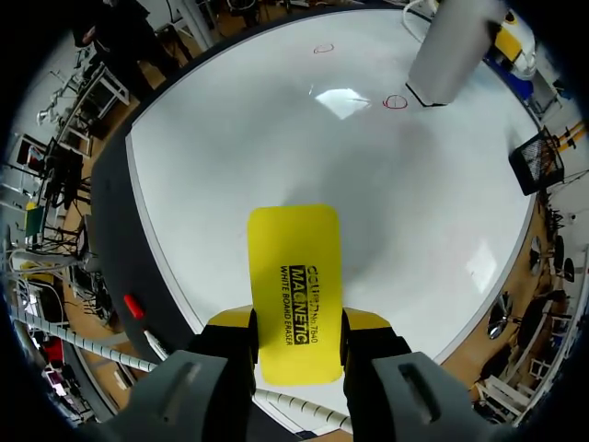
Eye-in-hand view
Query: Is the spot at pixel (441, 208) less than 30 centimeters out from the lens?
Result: yes
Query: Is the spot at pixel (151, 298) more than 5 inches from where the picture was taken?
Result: yes
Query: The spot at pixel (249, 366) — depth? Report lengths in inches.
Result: 2.5 inches
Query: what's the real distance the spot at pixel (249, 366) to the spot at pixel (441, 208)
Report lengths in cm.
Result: 20.8 centimeters
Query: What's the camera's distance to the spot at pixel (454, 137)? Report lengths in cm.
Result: 17.0 centimeters
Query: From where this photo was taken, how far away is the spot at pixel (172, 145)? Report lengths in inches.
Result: 8.2 inches
